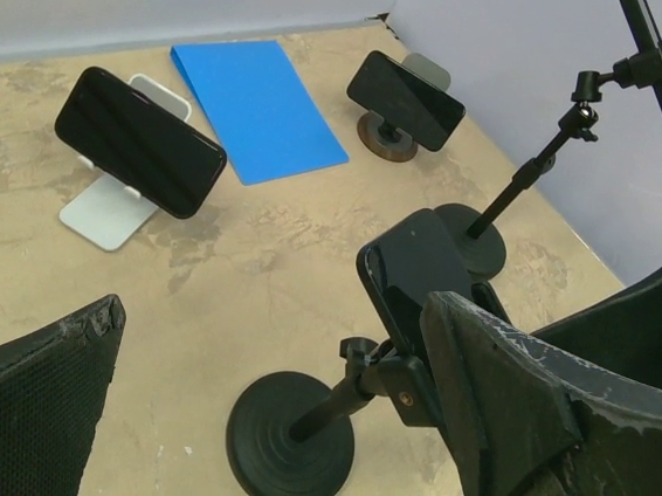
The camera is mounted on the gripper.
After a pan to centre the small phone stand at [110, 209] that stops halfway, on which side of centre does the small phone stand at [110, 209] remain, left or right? Left.
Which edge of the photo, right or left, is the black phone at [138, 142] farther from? Right.
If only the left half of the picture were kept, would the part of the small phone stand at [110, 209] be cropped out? No.
